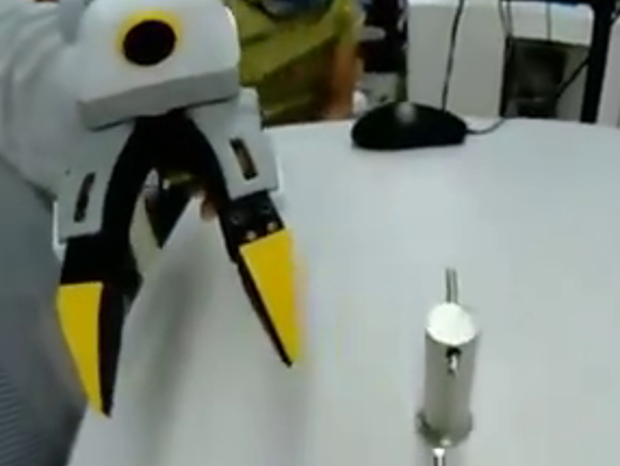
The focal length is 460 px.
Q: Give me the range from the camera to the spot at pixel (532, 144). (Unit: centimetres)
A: 41.1
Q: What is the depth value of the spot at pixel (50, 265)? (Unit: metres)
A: 0.264
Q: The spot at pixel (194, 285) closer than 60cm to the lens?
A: Yes.
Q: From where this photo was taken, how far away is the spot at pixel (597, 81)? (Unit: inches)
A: 27.1
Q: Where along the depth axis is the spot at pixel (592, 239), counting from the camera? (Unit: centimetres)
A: 27.4
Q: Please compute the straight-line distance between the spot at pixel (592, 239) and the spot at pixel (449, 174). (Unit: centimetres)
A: 13.3
